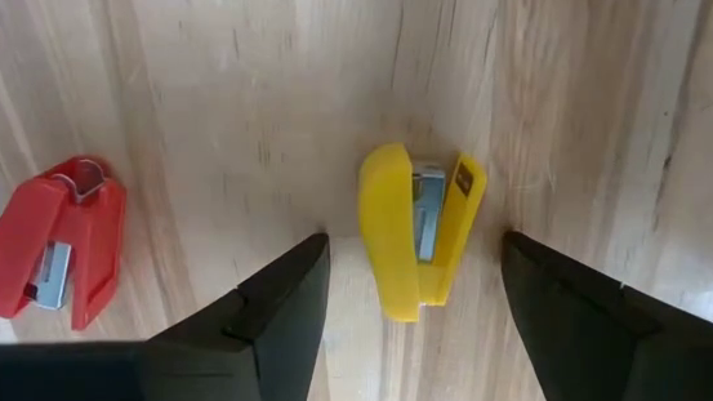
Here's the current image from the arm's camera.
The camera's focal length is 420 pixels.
In the camera image, which one lacks the other on its left side: the small yellow stapler located at 415,224 or the small red stapler located at 52,244?
The small red stapler
Held up as a printed transparency and seen from its printed side, which side of the small red stapler located at 52,244 would the small yellow stapler located at 415,224 be on, right or left?
Right
